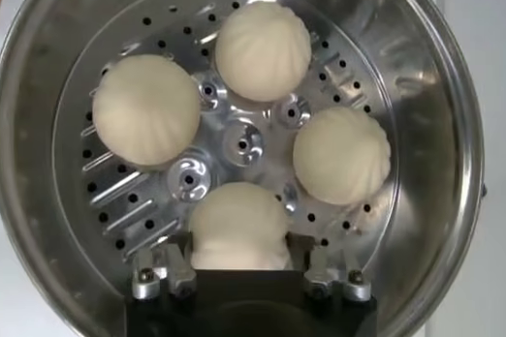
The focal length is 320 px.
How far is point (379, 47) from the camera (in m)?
0.256
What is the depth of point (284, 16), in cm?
22.0
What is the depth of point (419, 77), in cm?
23.0
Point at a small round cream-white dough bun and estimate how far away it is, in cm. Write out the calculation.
Position in the image: (147, 97)
Endpoints: (123, 157), (171, 61)
Size in the image = √((171 − 123)² + (157 − 61)²) = 107 px
Actual size ≈ 7.1 cm
Distance = focal length × actual size / size in the image = 320 × 7.1 / 107 = 21.2 cm
